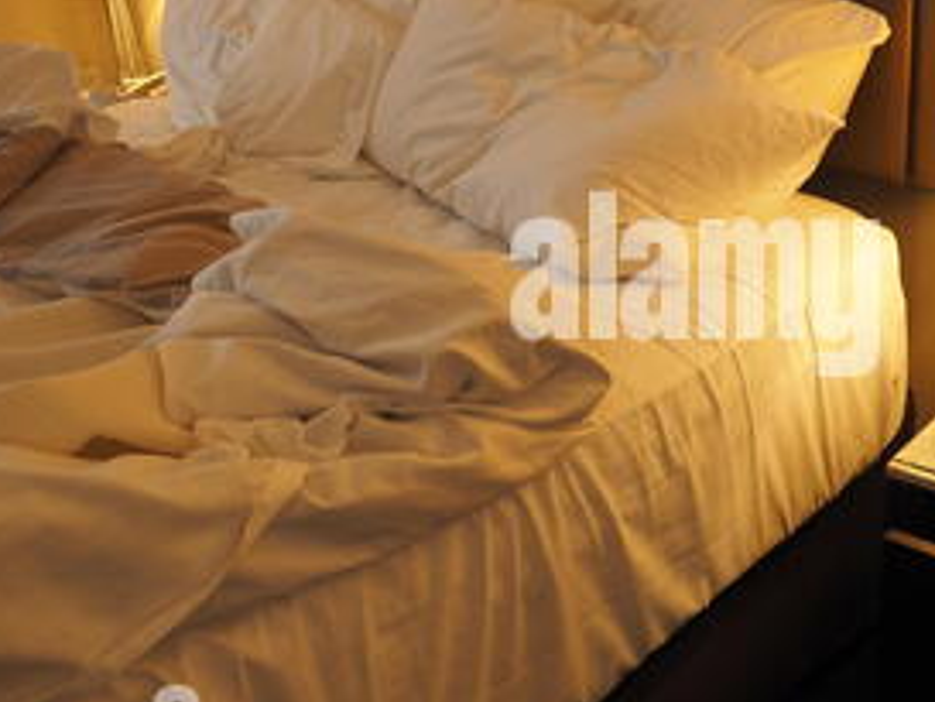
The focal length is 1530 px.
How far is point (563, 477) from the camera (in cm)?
158.4
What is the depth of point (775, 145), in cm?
199.3
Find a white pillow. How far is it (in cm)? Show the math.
Location: (577, 111)
Edge pixels: (388, 73), (816, 159)
Apparent size = √((816 − 388)² + (159 − 73)²) = 437 px
True size ≈ 58.5 cm
Distance = focal length × true size / apparent size = 1530 × 58.5 / 437 = 204.8 cm
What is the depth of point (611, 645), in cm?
166.6
